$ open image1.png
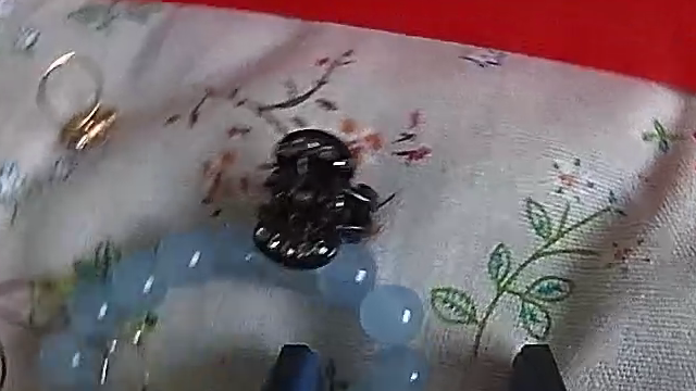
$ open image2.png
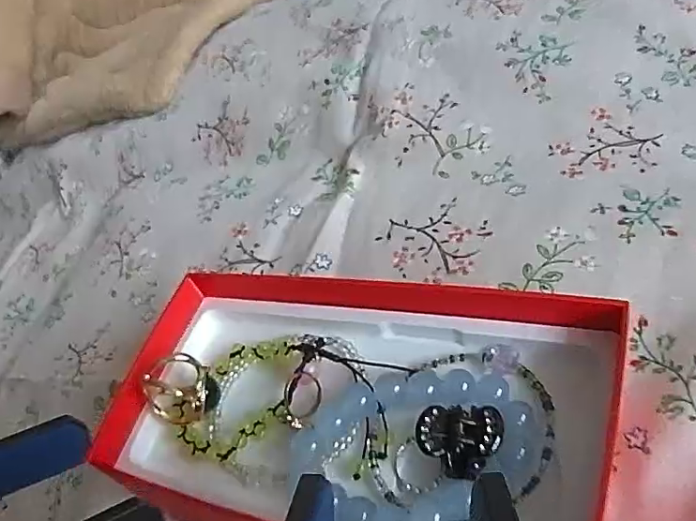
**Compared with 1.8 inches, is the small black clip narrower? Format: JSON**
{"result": true}

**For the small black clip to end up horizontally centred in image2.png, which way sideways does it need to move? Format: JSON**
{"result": "left"}

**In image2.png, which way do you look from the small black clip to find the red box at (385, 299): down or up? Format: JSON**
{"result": "up"}

